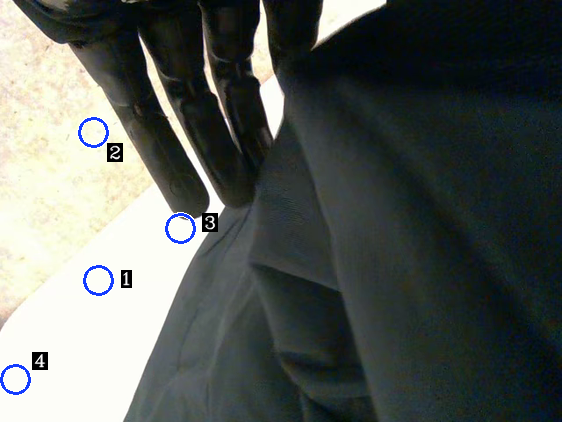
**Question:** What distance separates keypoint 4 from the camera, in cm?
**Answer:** 44.2 centimeters

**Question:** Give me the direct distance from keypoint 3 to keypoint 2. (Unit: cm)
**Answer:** 26.4 centimeters

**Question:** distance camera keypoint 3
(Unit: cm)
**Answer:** 47.0 centimeters

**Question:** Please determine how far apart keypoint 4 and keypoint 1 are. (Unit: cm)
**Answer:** 15.1 centimeters

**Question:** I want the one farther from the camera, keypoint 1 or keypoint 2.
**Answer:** keypoint 2

